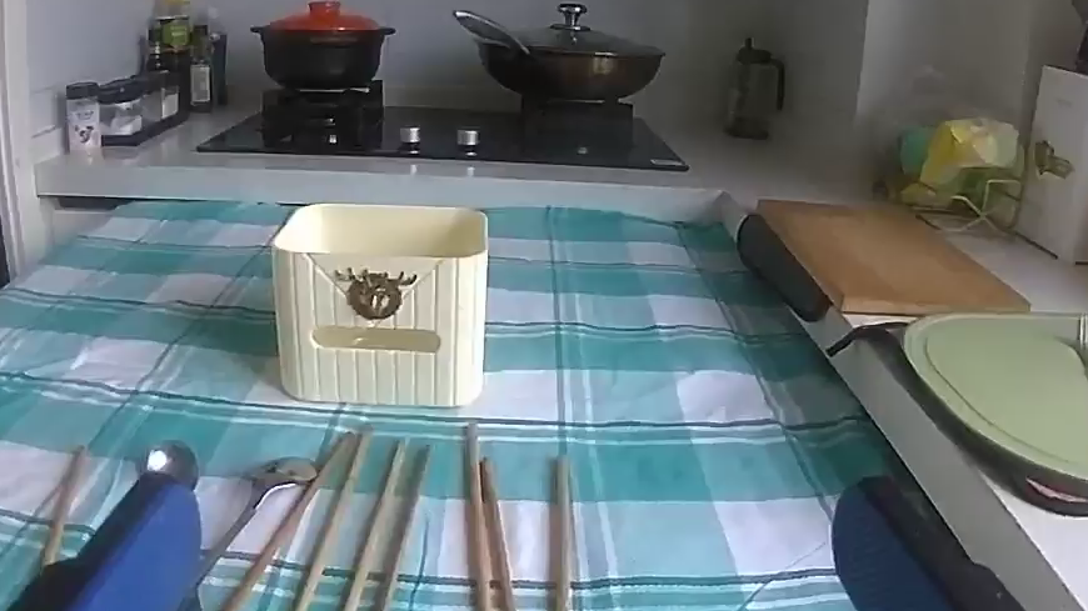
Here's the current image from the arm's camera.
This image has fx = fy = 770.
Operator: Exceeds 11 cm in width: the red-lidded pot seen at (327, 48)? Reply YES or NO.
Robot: YES
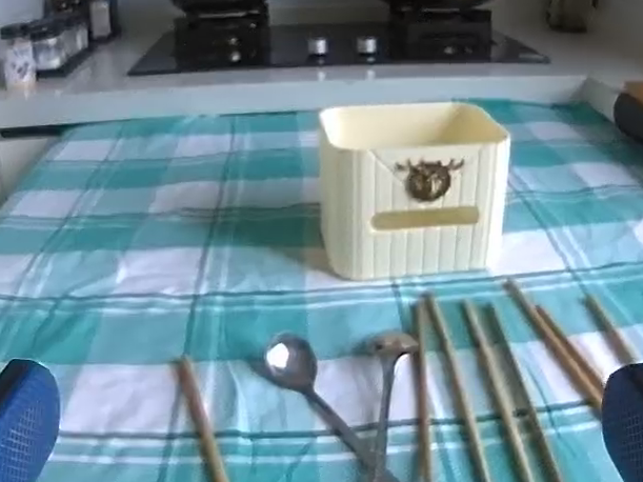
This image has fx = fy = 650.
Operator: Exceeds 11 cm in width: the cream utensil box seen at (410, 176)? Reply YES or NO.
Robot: YES
